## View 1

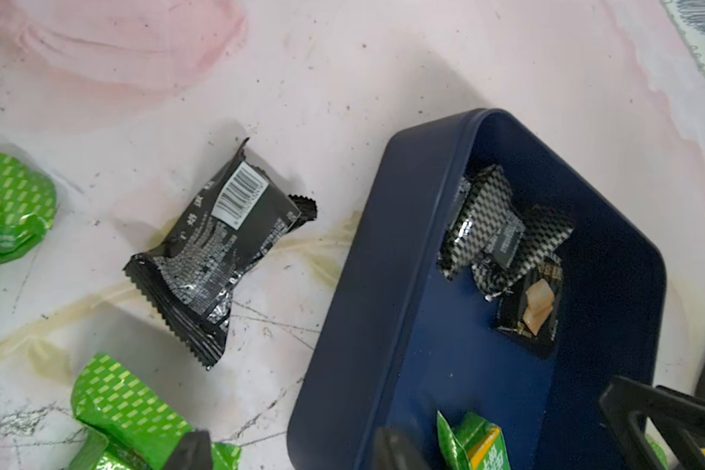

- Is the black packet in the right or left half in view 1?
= left
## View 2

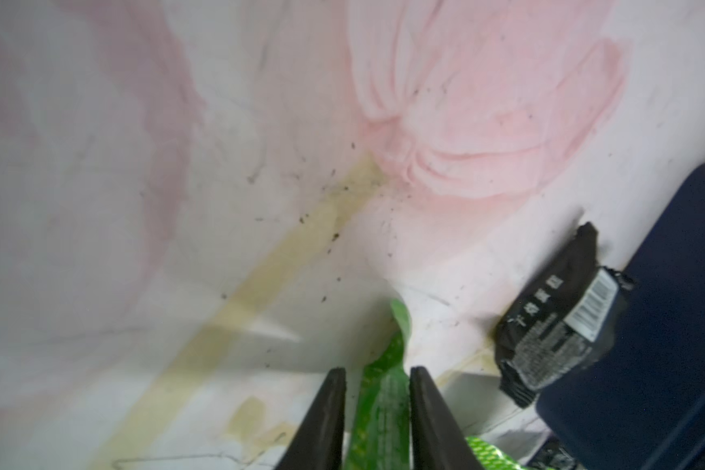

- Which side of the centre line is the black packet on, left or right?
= right
